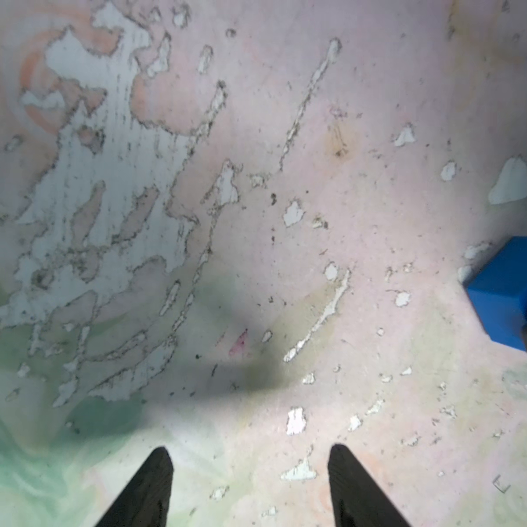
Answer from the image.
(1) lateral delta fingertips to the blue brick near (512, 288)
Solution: 9.6cm right
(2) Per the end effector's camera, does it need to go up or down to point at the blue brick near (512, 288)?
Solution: up
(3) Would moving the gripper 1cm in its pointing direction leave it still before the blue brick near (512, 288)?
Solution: yes
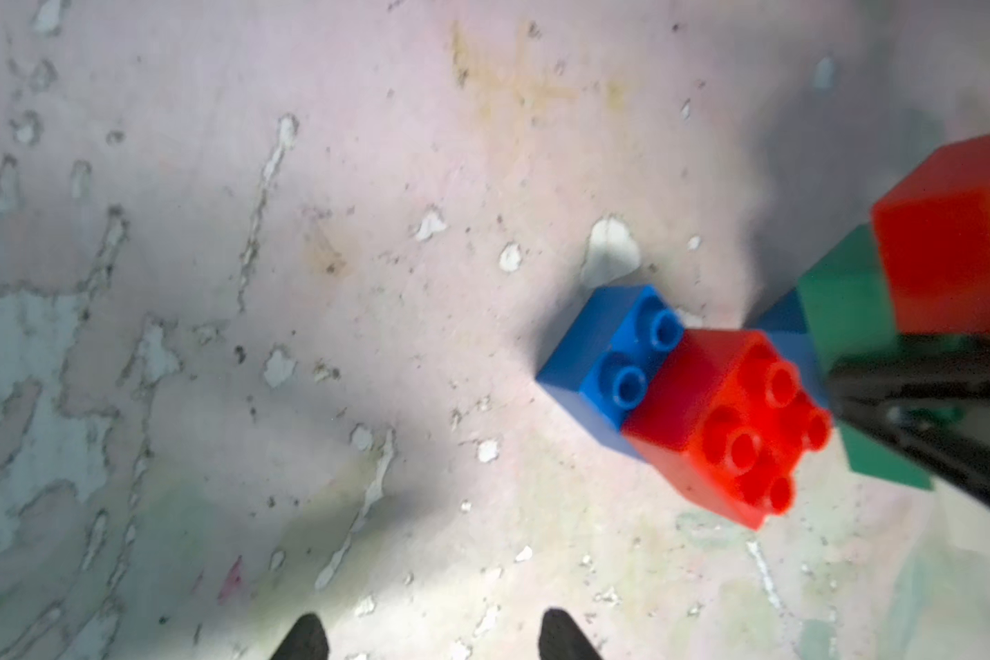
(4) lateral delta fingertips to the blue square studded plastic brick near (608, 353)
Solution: 4.2cm right
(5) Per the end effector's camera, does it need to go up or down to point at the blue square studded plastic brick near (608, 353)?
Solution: up
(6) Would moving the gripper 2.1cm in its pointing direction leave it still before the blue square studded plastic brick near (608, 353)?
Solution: yes
